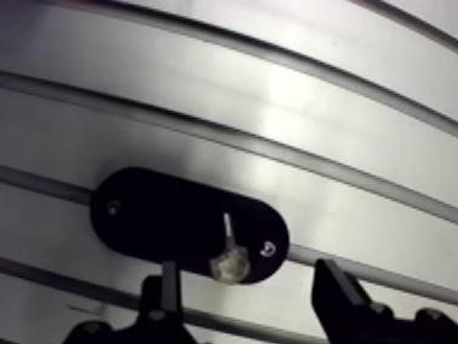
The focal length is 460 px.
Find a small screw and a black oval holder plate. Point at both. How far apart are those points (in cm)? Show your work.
Small screw: pixel (267, 251), depth ≈ 23.7 cm
Black oval holder plate: pixel (158, 212), depth ≈ 23.3 cm
Difference across the image ≈ 6.0 cm
Depth difference = 23.7 - 23.3 = 0.4 cm
Distance = √(difference across the image² + depth difference²) = √(6.0² + 0.4²) = 6.0 cm
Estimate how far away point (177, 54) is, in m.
0.224
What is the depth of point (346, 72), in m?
0.228
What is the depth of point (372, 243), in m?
0.247
